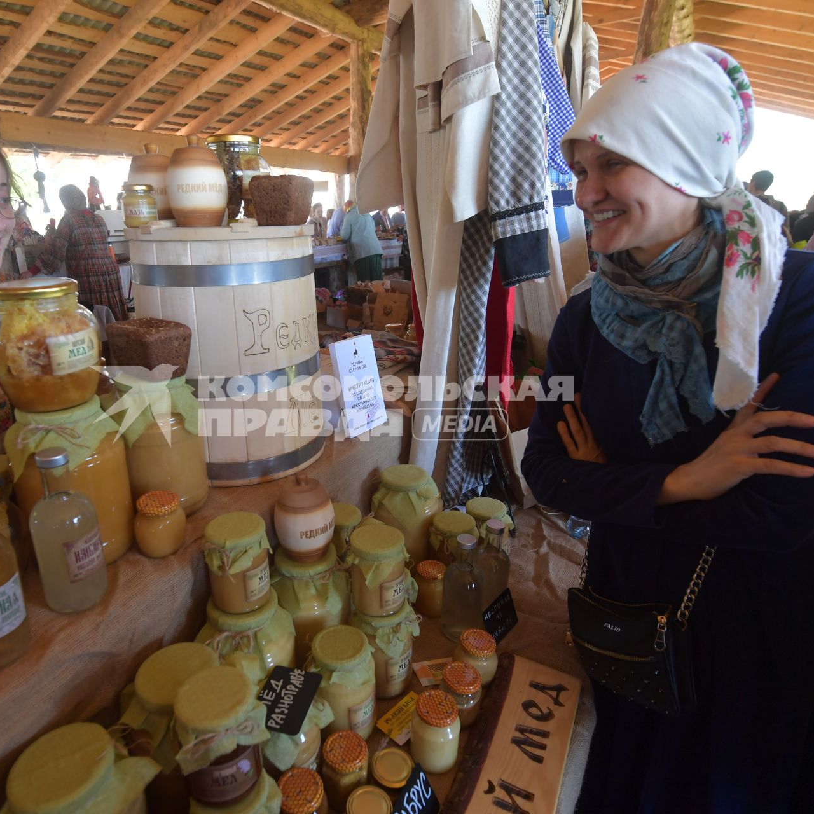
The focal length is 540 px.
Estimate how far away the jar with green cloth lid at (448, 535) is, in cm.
153.1
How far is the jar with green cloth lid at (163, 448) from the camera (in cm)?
113.3
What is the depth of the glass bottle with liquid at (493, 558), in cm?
144.2
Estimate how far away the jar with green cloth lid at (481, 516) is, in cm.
159.1
